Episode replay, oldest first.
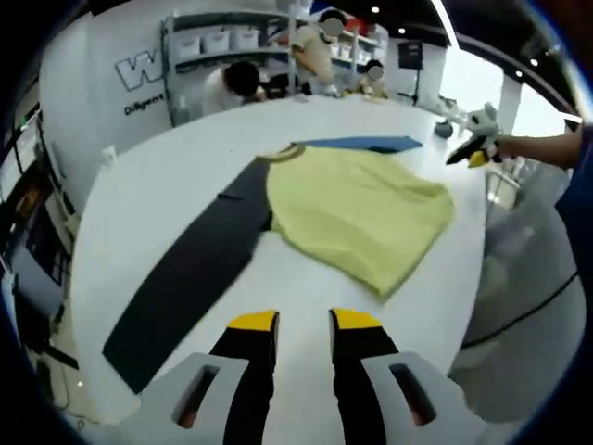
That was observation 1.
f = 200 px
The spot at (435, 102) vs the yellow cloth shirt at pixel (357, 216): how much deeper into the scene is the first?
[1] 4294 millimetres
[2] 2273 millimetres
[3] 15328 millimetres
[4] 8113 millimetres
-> [2] 2273 millimetres
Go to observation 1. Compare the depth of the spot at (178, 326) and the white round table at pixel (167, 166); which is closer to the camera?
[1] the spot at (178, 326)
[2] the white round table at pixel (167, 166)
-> [1] the spot at (178, 326)
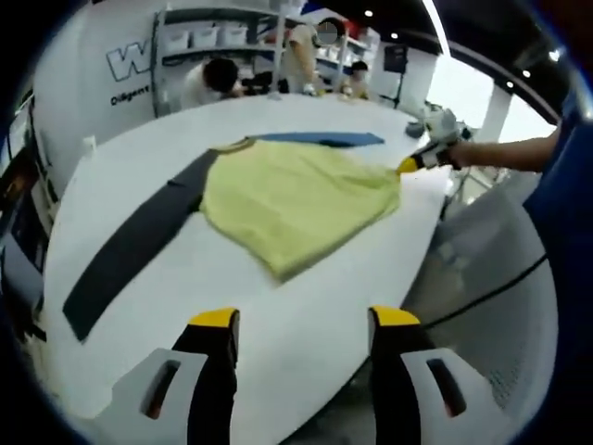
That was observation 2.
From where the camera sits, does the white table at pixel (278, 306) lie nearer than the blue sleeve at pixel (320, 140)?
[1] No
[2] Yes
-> [2] Yes
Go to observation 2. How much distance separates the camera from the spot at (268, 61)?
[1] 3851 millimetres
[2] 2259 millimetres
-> [2] 2259 millimetres
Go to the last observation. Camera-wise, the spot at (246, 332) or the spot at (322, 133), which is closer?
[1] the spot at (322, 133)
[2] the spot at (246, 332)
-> [2] the spot at (246, 332)
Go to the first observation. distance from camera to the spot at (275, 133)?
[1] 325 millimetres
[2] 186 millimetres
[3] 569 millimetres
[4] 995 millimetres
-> [3] 569 millimetres
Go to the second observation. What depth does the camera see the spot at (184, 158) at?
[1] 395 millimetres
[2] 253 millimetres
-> [1] 395 millimetres
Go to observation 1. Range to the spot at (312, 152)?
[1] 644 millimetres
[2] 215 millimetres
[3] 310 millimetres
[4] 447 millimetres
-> [4] 447 millimetres
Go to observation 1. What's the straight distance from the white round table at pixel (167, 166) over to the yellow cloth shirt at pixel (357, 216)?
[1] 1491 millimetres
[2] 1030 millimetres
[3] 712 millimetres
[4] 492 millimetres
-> [4] 492 millimetres
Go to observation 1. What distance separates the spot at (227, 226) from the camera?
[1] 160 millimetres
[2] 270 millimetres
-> [2] 270 millimetres
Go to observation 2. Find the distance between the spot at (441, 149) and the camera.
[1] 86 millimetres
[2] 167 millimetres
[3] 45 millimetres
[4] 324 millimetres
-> [4] 324 millimetres
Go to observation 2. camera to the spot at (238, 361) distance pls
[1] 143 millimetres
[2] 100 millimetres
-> [1] 143 millimetres
